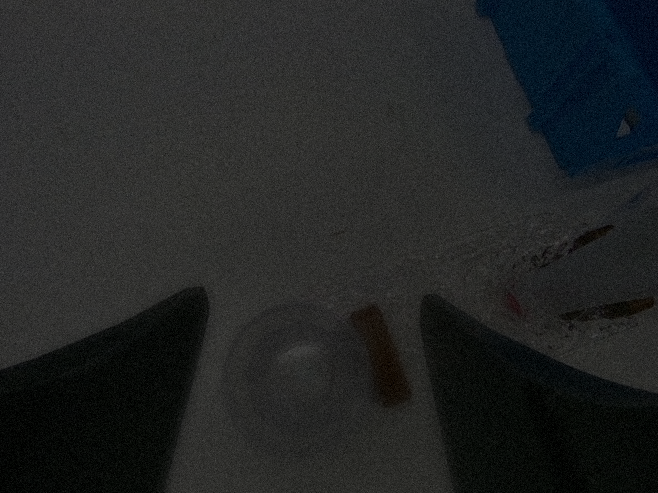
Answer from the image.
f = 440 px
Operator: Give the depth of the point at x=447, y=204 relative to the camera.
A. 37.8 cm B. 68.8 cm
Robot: A.
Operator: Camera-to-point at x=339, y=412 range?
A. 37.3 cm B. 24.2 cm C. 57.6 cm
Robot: B.
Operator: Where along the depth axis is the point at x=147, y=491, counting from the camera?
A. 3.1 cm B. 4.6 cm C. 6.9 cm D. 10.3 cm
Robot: D.
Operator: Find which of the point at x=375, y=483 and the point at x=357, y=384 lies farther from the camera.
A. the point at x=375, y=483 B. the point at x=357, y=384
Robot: A.
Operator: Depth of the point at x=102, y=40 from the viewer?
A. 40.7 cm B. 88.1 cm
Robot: A.
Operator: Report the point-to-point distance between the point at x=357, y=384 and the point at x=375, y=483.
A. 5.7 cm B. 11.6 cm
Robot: B.
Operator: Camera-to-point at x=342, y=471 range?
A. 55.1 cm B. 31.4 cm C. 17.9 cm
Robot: B.
